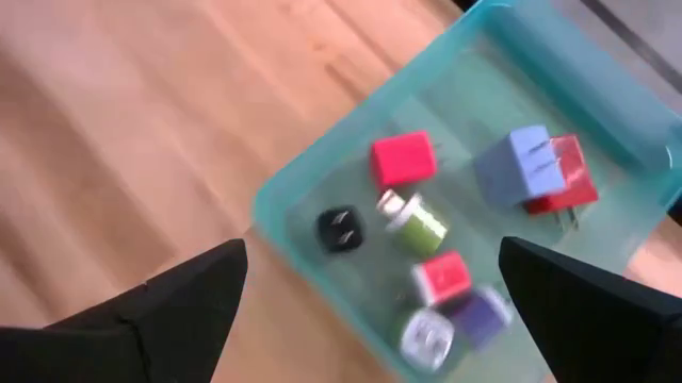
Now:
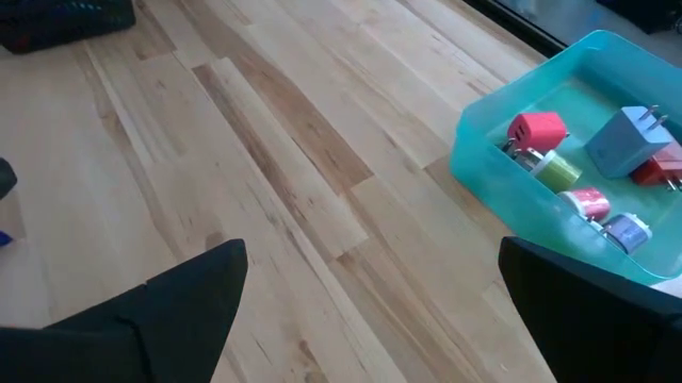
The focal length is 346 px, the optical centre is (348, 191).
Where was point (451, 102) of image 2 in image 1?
[299, 105]
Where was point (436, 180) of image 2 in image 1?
[263, 248]
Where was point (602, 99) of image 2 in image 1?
[517, 77]
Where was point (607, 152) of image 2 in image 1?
[493, 182]
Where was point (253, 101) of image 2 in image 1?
out of view
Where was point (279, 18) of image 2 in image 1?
out of view
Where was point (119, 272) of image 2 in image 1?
out of view
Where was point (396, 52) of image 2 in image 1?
[224, 19]
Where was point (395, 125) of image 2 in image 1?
[213, 161]
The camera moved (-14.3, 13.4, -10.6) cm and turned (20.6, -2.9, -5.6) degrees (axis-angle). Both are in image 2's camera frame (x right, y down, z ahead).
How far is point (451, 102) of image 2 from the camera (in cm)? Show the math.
In image 1: (299, 105)
Lens distortion: small
Corrected for the turn = (299, 105) rotated by (-20.6, 2.9, 5.6) degrees = (320, 228)
Parallax in x = 320 - 451 = -131 px
Pixels from centre = 320 - 348 = -28 px
Depth = (focal length * move right - pixels from centre * move ahead) / parallax = (346 * (-14.3) - (-28) * (-10.6)) / (-131) = (-4947.8 - 296.8) / (-131) = -5244.6 / (-131) = 40.0 cm
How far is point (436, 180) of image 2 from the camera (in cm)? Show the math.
In image 1: (263, 248)
Lens distortion: small
Corrected for the turn = (263, 248) rotated by (-20.6, 2.9, 5.6) degrees = (259, 379)
Parallax in y = 379 - 180 = 199 px
Pixels from centre = 379 - 191 = 188 px
Depth = (focal length * move down - pixels from centre * move ahead) / parallax = (346 * 13.4 - 188 * (-10.6)) / 199 = (4636.4 - (-1992.8)) / 199 = 6629.2 / 199 = 33.3 cm
